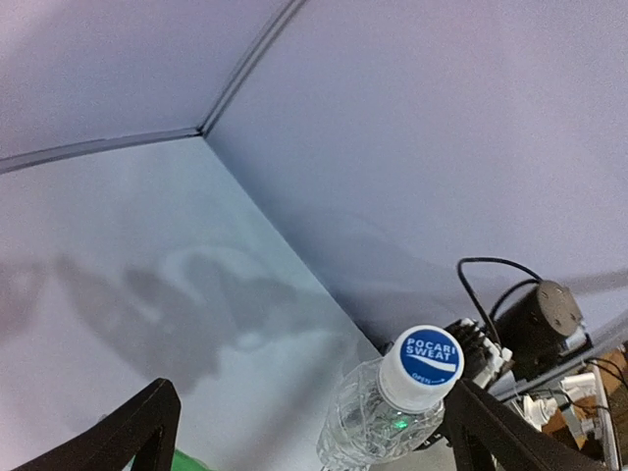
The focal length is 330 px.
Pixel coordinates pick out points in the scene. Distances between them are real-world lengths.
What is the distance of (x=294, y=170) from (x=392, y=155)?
0.756 ft

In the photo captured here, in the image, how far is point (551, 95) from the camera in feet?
1.559

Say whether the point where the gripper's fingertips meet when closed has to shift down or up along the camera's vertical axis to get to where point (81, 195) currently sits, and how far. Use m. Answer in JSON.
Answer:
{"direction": "up", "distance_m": 0.112}

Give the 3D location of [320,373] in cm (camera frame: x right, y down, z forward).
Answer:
(1.7, 26.9, 59.3)

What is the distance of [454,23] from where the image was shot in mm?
516

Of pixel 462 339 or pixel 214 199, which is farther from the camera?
pixel 214 199

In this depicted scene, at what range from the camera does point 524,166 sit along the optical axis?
53.9cm

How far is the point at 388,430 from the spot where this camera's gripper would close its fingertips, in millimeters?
65

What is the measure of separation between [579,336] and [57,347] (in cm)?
57.1

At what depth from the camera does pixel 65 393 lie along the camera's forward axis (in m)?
0.297

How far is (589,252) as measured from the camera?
51.4 cm

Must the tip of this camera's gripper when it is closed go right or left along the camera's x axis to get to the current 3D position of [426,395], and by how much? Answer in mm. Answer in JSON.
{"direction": "right", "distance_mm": 43}

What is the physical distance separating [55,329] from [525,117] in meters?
0.826

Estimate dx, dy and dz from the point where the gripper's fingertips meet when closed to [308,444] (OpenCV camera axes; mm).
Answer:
(-5, 302, 384)

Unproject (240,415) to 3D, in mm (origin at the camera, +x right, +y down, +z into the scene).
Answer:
(-106, 276, 441)

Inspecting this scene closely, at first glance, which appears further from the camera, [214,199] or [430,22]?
[214,199]

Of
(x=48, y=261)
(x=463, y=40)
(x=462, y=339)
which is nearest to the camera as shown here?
(x=462, y=339)

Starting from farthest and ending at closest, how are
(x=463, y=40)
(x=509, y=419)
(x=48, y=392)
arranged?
(x=463, y=40) → (x=48, y=392) → (x=509, y=419)

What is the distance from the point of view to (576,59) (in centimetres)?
42.8

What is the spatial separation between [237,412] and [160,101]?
2.019ft

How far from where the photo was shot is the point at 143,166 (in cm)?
60.4

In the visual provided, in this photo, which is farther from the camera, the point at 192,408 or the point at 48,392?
the point at 192,408

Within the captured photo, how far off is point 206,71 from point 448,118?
519 mm

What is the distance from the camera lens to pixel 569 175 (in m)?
0.500

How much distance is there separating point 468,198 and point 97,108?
730 mm

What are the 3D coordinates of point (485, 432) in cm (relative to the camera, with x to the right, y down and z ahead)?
(4.7, 5.5, 7.1)

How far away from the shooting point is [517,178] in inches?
21.73
